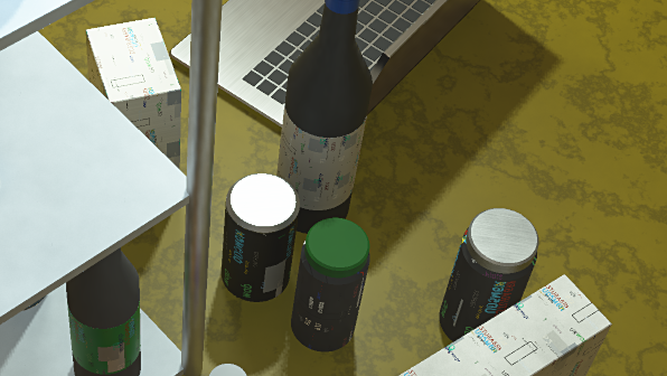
the can seen at (259, 236) depth estimate:
120 cm
3D distance between point (234, 242) and the can seen at (259, 236):
3 cm
point (499, 225) camera depth:
120 cm
point-to-point distance the laptop seen at (385, 11)–point (308, 312):
44 cm
distance between point (331, 31) and point (507, 16):
45 cm
the laptop seen at (385, 11) range from camera:
153 cm
sensor-to-point (301, 22) distance:
151 cm
